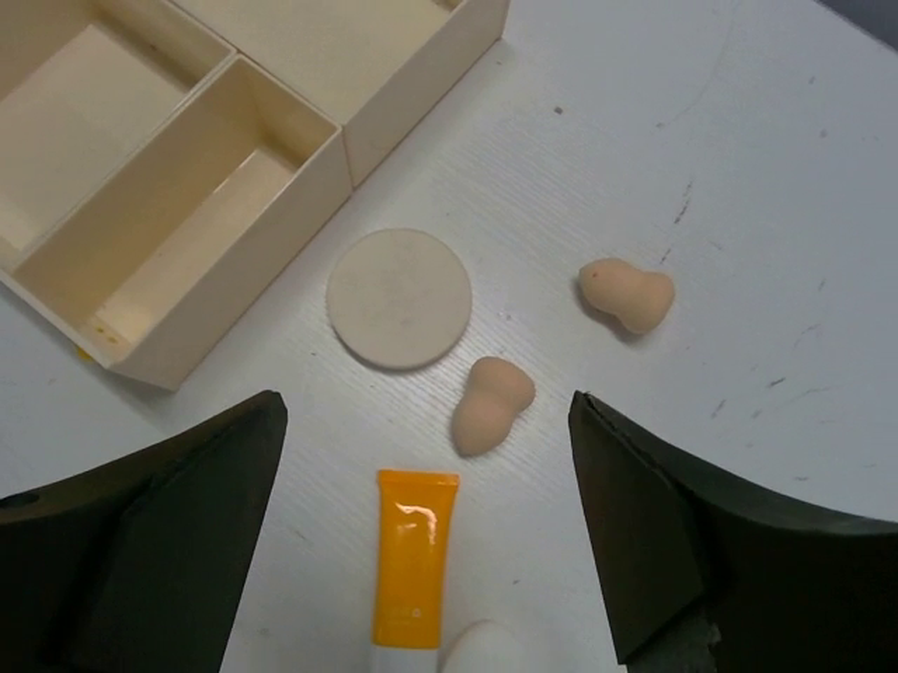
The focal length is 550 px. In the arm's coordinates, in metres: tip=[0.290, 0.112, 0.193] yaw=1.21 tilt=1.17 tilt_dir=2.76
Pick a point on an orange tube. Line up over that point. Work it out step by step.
Orange tube: pixel (416, 498)
Spot straight below the gripper: (419, 458)
Gap right in the image ~ -0.001 m
Gap up in the image ~ -0.023 m
Image right, in the arm's axes = (cos(yaw), sin(yaw)) = (cos(1.21), sin(1.21)) = (0.353, 0.936)
Image up, in the arm's axes = (-sin(yaw), cos(yaw)) = (-0.936, 0.353)
Move = gap right * image right + gap up * image up = -0.001 * (0.353, 0.936) + (-0.023) * (-0.936, 0.353) = (0.021, -0.009) m
New position = tip + move = (0.290, 0.112) + (0.021, -0.009) = (0.311, 0.103) m
Distance to move = sqrt(0.021**2 + (-0.009)**2) = 0.023 m
Already lined up (within 0.02 m)? 0.023 >= 0.02, so no
